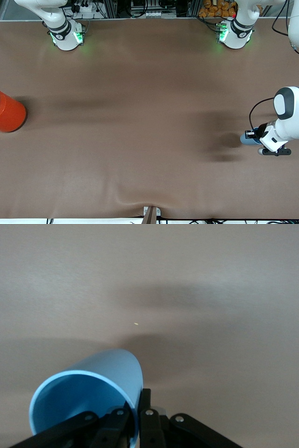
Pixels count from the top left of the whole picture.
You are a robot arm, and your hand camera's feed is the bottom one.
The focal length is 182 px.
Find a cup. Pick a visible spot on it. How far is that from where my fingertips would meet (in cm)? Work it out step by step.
Where the fingertips would meet: pixel (139, 406), depth: about 16.4 cm
Cup: pixel (89, 396), depth: about 19.3 cm
Forward = object depth - fingertip depth = 19.3 - 16.4 = 2.9 cm
Right of the fingertips: about -5.6 cm
Down from the fingertips: about 0.1 cm
Straight-line distance = sqrt(forward^2 + right^2 + down^2) = sqrt(2.9^2 + (-5.6)^2 + 0.1^2) = 6.3 cm
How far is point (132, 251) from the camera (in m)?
0.231
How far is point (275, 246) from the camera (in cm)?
25.6
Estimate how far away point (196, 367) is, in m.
0.286
